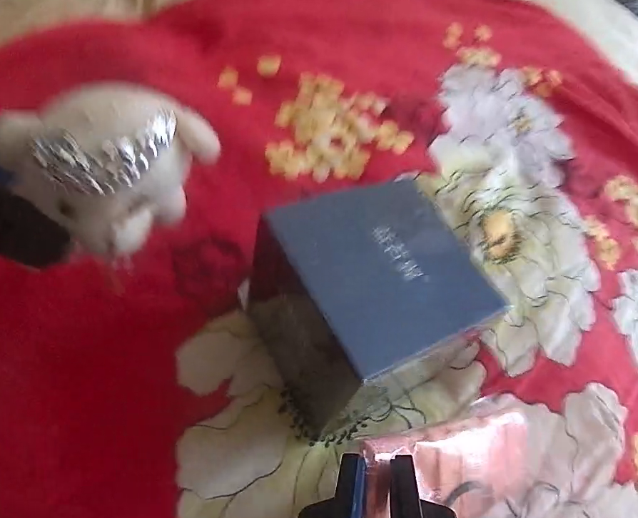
Need depth of the blue box at pixel x=390, y=272 from the camera. Give it in cm. Just the number.
15.5

Need depth of the point at x=200, y=186 from the camera. Give it in cm. Just the number.
22.9

Need depth of the point at x=423, y=160 from the camera. Give it in cm. Just the number.
27.7

